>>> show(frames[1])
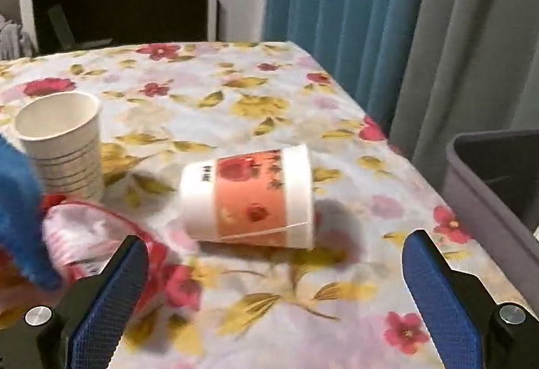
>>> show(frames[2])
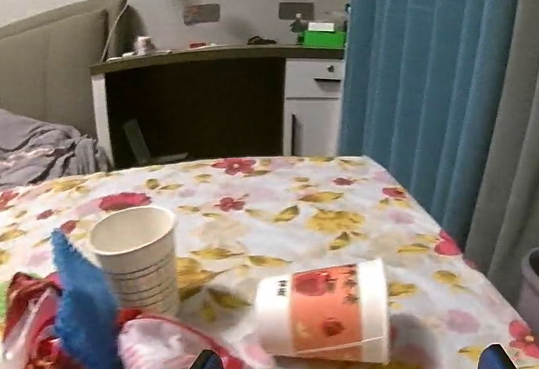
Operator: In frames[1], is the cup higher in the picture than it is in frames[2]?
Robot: Yes
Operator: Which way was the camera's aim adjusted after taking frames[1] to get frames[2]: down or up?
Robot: Up
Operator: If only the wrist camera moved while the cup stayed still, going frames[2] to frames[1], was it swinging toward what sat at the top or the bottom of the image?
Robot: The bottom
